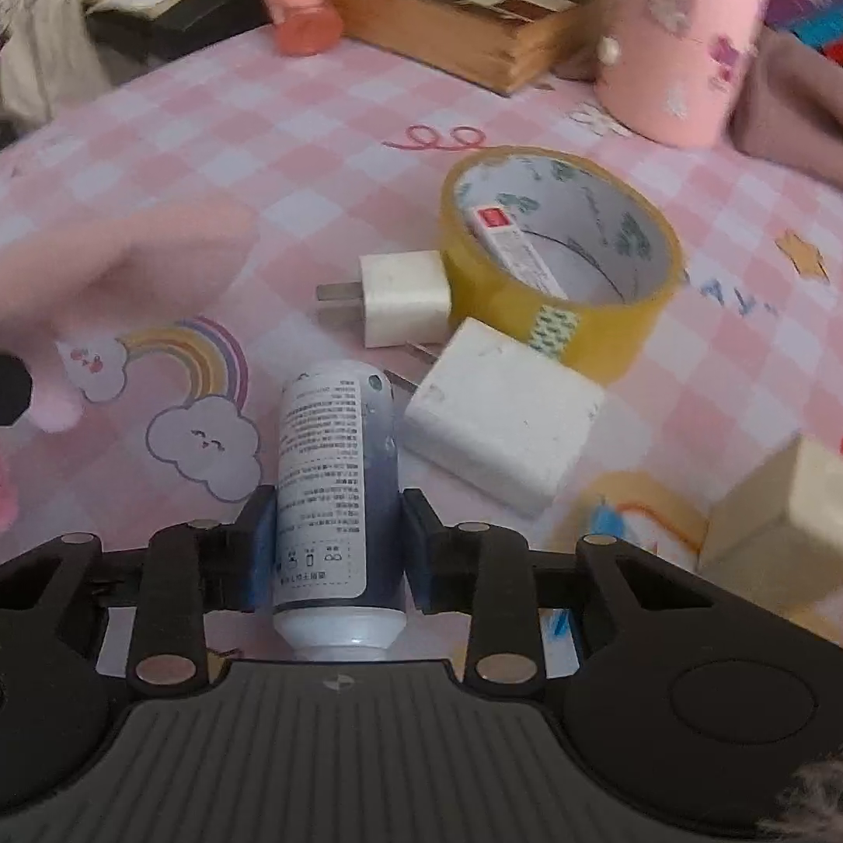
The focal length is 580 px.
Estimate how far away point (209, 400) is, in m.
0.19
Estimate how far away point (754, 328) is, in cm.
20.3
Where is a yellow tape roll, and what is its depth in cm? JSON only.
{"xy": [560, 249], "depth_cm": 22.9}
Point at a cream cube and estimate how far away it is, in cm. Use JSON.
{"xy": [797, 521], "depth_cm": 10.8}
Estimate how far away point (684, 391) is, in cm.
18.8
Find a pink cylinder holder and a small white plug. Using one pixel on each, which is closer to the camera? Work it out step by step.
Pink cylinder holder: at (696, 1), depth: about 20.6 cm
Small white plug: at (401, 300), depth: about 18.5 cm
Depths: 18.5 < 20.6
Closer: small white plug
